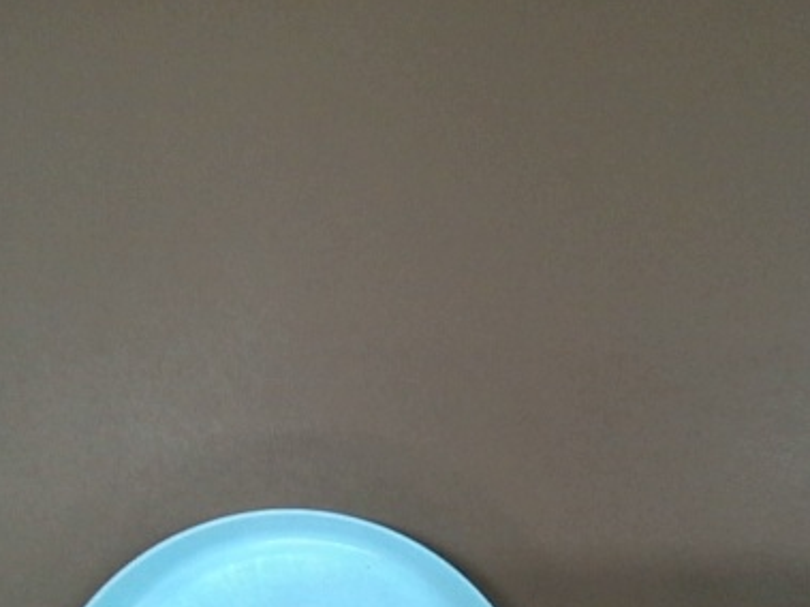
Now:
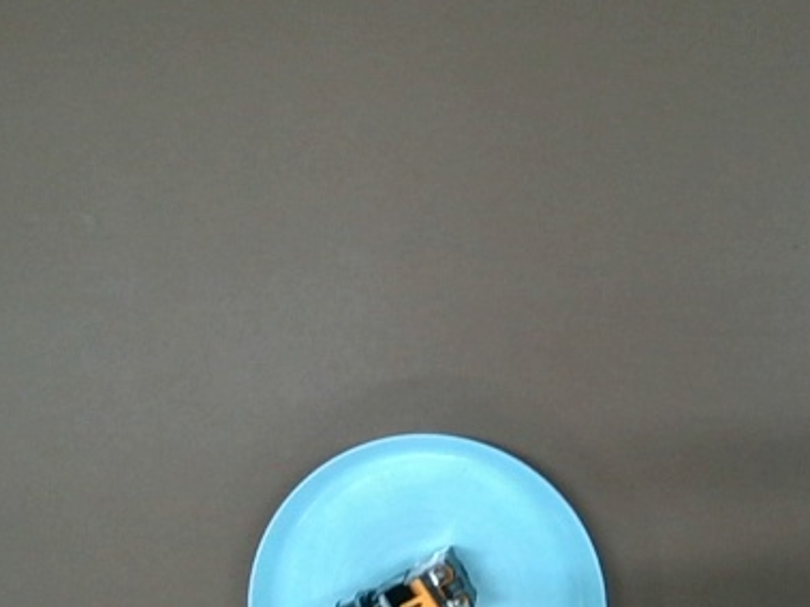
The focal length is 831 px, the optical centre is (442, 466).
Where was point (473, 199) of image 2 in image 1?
[413, 206]
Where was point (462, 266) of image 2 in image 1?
[390, 290]
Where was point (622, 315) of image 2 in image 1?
[598, 376]
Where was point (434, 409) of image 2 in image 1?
[334, 478]
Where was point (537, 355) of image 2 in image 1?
[480, 419]
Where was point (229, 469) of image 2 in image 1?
[35, 536]
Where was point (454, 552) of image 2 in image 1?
out of view
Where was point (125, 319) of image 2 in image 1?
out of view
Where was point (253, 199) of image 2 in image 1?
[117, 175]
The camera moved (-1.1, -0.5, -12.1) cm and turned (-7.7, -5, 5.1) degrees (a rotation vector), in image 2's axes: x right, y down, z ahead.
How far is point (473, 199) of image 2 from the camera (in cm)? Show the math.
In image 1: (413, 206)
Lens distortion: small
Corrected for the turn = (413, 206) rotated by (7.7, 5, -5.1) degrees = (457, 78)
Parallax in y = 78 - 199 = -121 px
Pixels from centre = 78 - 466 = -388 px
Depth = (focal length * move down - pixels from centre * move ahead) / parallax = (831 * (-0.5) - (-388) * (-12.1)) / (-121) = (-415.5 - 4694.8) / (-121) = -5110.3 / (-121) = 42.2 cm
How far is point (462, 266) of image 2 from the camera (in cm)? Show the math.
In image 1: (390, 290)
Lens distortion: small
Corrected for the turn = (390, 290) rotated by (7.7, 5, -5.1) degrees = (441, 172)
Parallax in y = 172 - 266 = -94 px
Pixels from centre = 172 - 466 = -294 px
Depth = (focal length * move down - pixels from centre * move ahead) / parallax = (831 * (-0.5) - (-294) * (-12.1)) / (-94) = (-415.5 - 3557.4) / (-94) = -3972.9 / (-94) = 42.3 cm
